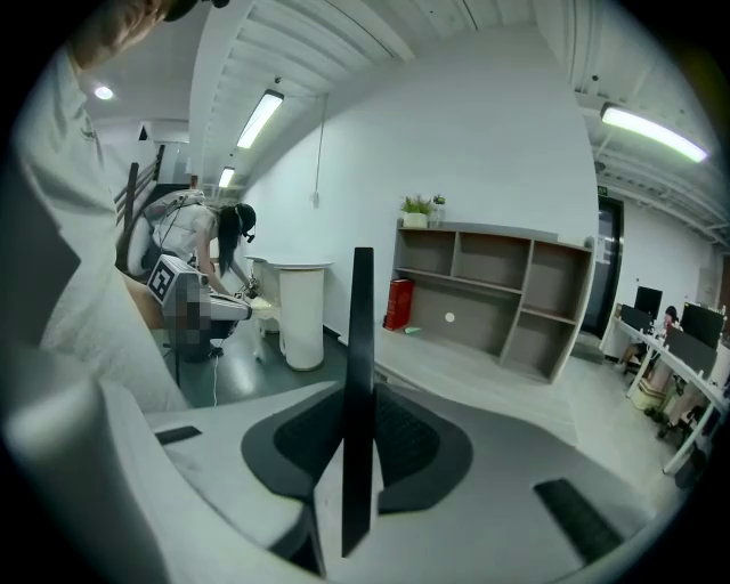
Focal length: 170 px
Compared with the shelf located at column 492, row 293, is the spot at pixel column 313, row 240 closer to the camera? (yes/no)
No
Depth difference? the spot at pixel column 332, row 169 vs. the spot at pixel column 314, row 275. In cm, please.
Something like 24.8 centimetres.
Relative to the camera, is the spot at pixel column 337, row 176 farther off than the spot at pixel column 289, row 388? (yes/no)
Yes
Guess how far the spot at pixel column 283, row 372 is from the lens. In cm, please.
I'd estimate 103.6 centimetres.
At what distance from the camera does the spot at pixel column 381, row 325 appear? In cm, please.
Approximately 97.7 centimetres.
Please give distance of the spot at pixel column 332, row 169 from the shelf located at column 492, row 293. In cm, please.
That's roughly 144.8 centimetres.
